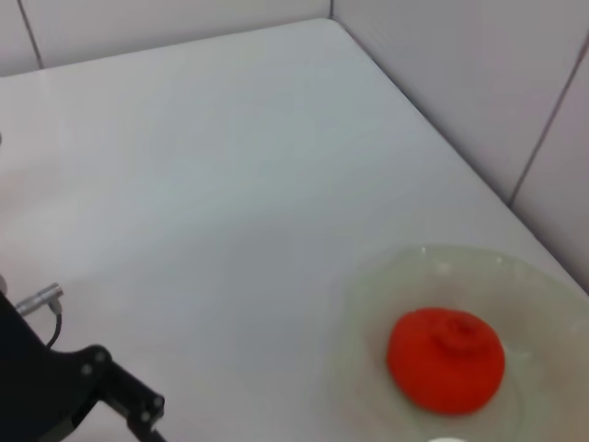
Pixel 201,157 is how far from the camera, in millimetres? Estimated at 616 millimetres.
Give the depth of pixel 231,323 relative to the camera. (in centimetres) Around 48.1 centimetres.
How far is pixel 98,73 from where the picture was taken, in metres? I'd say 0.706 metres.
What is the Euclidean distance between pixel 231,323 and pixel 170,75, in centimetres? ~37.3 centimetres
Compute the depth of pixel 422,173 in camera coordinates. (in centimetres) That's 61.9 centimetres.
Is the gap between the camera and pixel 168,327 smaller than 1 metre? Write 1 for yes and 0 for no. 1
